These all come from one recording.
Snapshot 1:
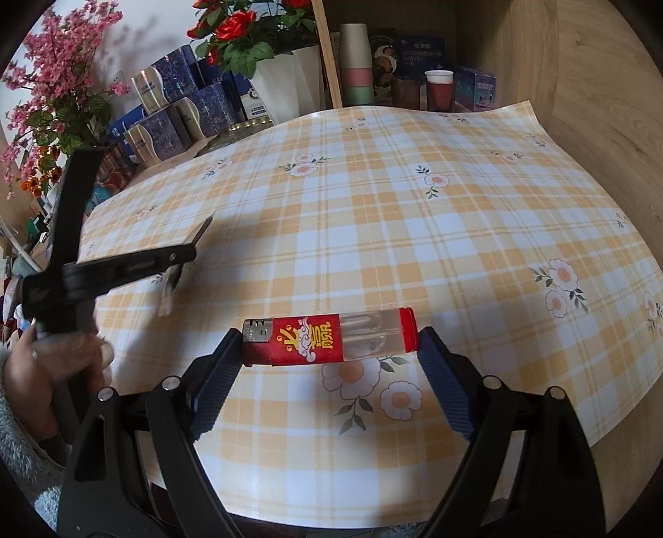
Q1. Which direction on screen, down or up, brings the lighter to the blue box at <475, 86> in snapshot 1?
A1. up

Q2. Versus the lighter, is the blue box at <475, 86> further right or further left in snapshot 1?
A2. right

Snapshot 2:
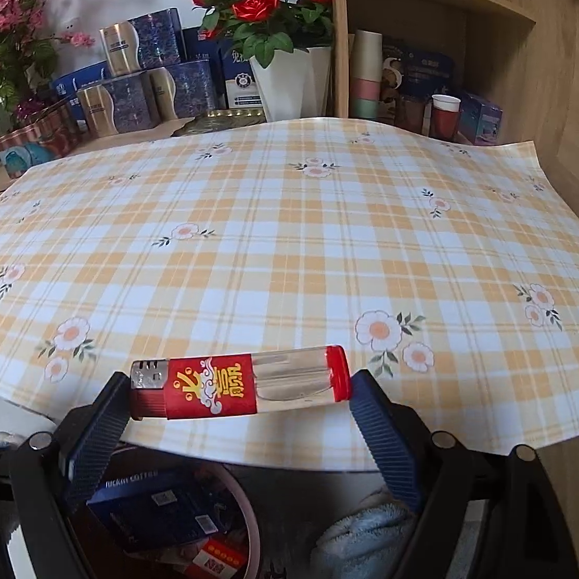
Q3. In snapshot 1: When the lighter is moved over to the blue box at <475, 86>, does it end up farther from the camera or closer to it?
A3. farther

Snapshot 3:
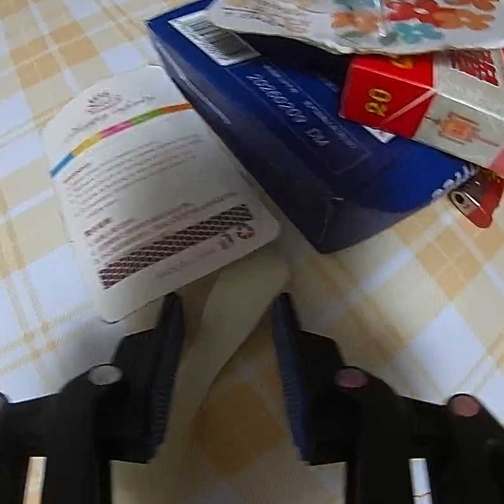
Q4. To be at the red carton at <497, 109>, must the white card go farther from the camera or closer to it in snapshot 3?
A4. closer

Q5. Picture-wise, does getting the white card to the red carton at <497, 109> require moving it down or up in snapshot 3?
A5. up

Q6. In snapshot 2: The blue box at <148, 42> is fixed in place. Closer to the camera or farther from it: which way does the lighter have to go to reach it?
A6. farther

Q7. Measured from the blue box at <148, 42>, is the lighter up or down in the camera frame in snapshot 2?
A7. down

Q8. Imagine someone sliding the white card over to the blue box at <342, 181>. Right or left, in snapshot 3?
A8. right

